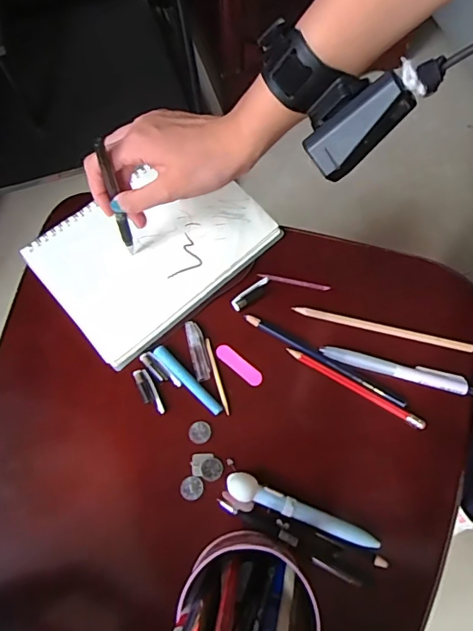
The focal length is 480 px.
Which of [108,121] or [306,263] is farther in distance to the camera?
[108,121]

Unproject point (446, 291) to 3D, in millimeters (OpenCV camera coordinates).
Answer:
(199, -23, 457)

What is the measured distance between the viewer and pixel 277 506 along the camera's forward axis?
0.38m

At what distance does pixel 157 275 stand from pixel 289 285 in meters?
0.13

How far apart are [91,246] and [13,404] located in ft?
0.52

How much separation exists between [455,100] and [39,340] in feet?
2.97

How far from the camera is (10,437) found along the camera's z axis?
0.41 meters

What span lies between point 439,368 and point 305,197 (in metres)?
0.64

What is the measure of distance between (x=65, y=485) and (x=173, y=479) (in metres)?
0.09

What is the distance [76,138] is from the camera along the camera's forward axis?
3.526 feet

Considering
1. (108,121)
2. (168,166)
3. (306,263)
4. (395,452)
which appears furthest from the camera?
(108,121)

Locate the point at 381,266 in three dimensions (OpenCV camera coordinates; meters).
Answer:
(0.140, -0.047, 0.462)

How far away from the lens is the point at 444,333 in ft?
1.44

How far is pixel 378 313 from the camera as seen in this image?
446 mm

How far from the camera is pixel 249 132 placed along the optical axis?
32.9 centimetres

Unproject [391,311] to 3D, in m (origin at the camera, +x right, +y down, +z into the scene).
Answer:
(0.144, -0.004, 0.447)

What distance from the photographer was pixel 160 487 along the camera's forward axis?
402mm

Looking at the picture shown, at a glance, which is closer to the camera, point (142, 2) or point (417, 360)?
point (417, 360)

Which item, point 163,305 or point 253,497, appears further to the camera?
point 163,305

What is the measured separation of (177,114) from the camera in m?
0.36

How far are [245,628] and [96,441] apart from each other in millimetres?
200

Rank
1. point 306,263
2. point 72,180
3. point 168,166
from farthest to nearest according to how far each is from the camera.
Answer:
point 72,180, point 306,263, point 168,166

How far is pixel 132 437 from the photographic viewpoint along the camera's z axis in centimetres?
41.5
